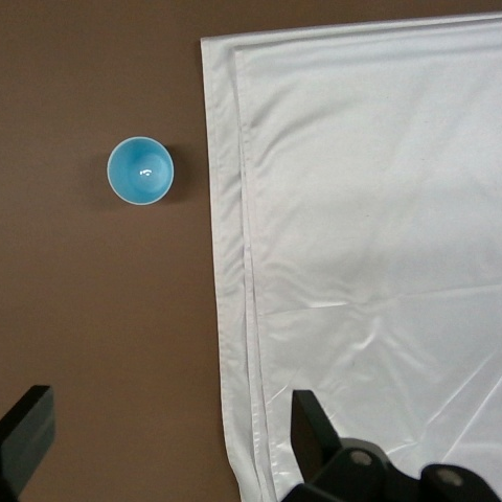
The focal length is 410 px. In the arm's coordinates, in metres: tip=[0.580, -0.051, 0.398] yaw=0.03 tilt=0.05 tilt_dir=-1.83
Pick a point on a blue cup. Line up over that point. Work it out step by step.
Blue cup: at (141, 173)
Where the gripper would land: (195, 260)
Gap right in the picture ≈ -0.069 m
Gap up in the picture ≈ 0.121 m
Picture right, in the arm's axes = (cos(yaw), sin(yaw)) = (cos(0.03), sin(0.03)) = (1.000, 0.030)
Picture up, in the arm's axes = (-sin(yaw), cos(yaw)) = (-0.030, 1.000)
Move = gap right × picture right + gap up × picture up = -0.069 × (1.000, 0.030) + 0.121 × (-0.030, 1.000) = (-0.073, 0.119) m
New position = tip + move = (0.580, -0.051) + (-0.073, 0.119) = (0.507, 0.068) m
Distance to move = √((-0.073)² + 0.119²) = 0.140 m
Lined up before the move (within 0.02 m)? 0.140 ≥ 0.02, so no
